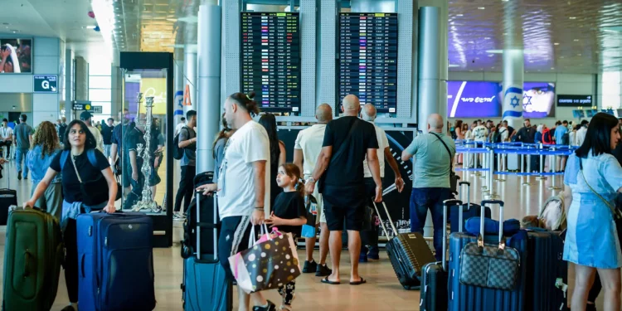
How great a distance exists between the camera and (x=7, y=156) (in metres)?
29.5

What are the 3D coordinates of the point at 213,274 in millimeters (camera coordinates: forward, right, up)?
(5484, -660, -809)

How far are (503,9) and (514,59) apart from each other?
13.1 meters

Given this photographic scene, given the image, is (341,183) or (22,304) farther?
(341,183)

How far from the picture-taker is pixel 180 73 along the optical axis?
4009 centimetres

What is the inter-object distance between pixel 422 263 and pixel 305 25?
358cm

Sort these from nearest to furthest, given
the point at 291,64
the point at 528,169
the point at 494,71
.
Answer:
the point at 291,64, the point at 528,169, the point at 494,71

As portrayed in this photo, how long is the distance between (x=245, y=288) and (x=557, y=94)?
48.2 metres

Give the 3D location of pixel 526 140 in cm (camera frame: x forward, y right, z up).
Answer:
(2684, 714, 49)

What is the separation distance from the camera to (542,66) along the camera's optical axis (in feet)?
142

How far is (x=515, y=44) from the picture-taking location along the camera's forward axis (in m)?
31.5

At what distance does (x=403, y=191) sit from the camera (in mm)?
9375

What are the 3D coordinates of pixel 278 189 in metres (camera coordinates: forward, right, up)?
(7.22, -0.29, -0.30)

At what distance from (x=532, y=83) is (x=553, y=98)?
171cm

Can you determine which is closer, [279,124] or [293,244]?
[293,244]

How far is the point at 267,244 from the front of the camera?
4.75 meters

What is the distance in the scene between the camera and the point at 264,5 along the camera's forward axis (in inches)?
435

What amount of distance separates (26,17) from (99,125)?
23.0ft

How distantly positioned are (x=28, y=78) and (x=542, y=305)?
35612 millimetres

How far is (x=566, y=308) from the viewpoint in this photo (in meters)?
5.40

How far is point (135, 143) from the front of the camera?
31.1 feet

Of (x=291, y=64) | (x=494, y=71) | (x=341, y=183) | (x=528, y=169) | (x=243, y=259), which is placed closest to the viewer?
(x=243, y=259)

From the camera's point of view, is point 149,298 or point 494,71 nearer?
point 149,298
